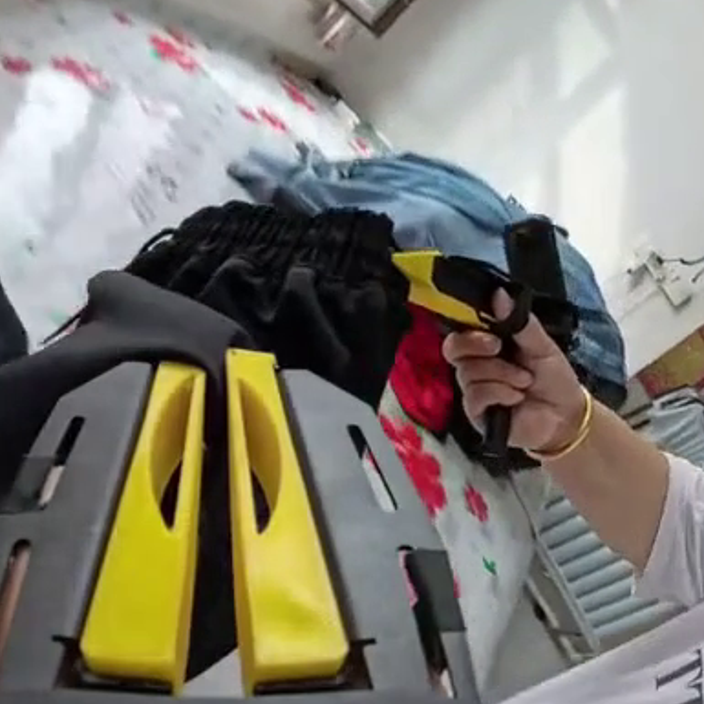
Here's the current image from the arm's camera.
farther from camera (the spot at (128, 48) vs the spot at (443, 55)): spot at (443, 55)
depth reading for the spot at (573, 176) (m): 2.1
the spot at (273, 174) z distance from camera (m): 1.1
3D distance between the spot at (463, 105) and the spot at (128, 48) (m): 1.6
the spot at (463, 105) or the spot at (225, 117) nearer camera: spot at (225, 117)
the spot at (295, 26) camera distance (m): 2.0
